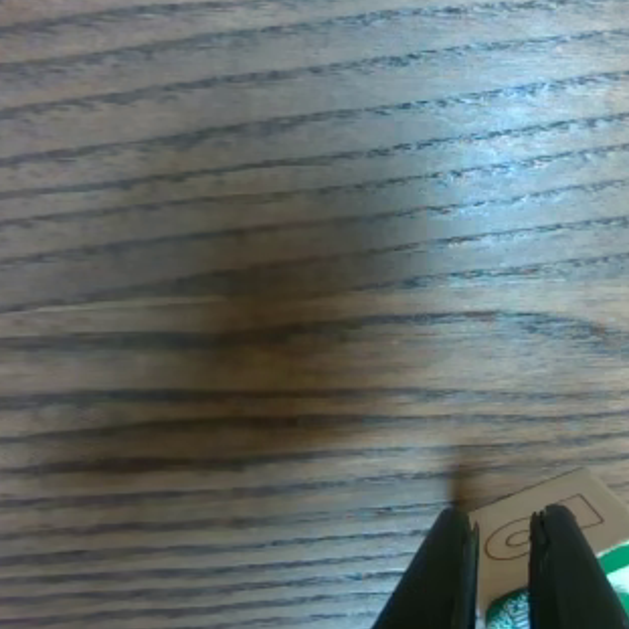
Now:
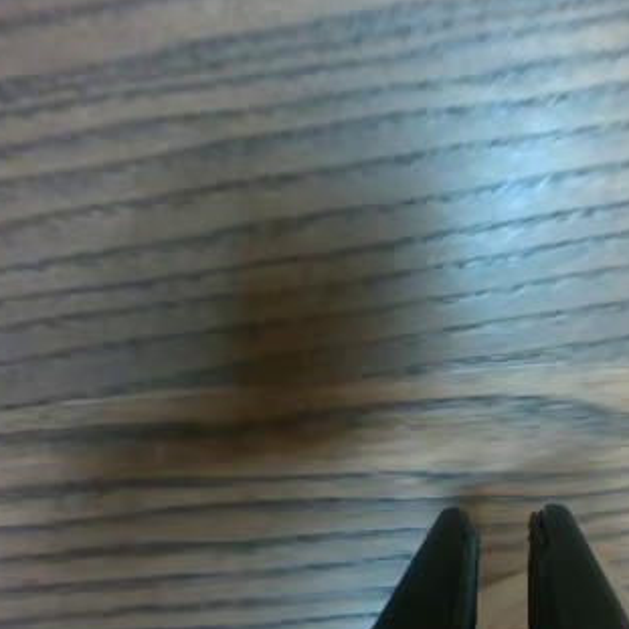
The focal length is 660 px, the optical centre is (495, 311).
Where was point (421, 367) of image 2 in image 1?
[416, 280]
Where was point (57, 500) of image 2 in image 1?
[34, 411]
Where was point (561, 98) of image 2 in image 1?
[560, 4]
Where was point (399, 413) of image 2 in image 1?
[393, 327]
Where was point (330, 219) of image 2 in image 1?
[321, 122]
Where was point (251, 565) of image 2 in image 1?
[239, 483]
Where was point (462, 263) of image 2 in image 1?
[459, 172]
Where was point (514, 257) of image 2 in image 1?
[513, 168]
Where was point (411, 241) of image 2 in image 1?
[407, 148]
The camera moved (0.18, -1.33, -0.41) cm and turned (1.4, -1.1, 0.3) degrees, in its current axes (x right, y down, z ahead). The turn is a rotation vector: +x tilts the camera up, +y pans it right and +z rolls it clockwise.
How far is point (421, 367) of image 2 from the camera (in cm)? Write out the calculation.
Same point in image 1: (416, 280)
Lens distortion: small
Corrected for the turn = (416, 280) rotated by (-1.4, 1.1, -0.3) degrees = (429, 297)
Disparity in y = 297 - 367 = -70 px
Pixels from centre = 297 - 311 = -14 px
Depth = (focal length * move down - pixels from centre * move ahead) / disparity = (660 * (-1.33) - (-14) * (-0.41)) / (-70) = (-877.8 - 5.74) / (-70) = -883.54 / (-70) = 12.6 cm
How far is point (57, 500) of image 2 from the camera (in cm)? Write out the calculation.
Same point in image 1: (34, 411)
Lens distortion: too large to triangulate
Depth ~ 11.5 cm
